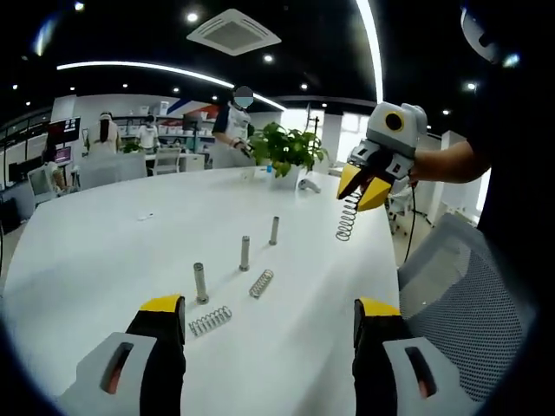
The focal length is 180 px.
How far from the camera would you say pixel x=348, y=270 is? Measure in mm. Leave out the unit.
304
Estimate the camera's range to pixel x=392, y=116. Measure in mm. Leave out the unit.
172
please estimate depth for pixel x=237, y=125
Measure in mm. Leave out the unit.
1395
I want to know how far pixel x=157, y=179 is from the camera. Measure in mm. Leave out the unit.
834
